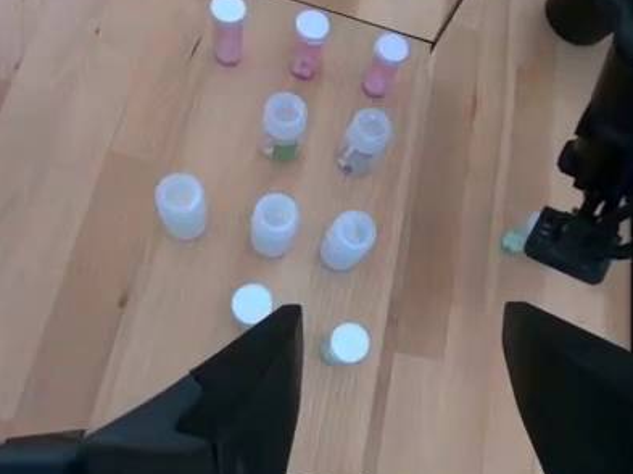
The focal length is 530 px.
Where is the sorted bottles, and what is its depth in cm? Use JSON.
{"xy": [276, 220], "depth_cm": 36.8}
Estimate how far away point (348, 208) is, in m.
0.447
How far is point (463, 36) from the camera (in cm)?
58.1
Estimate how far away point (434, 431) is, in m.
0.454
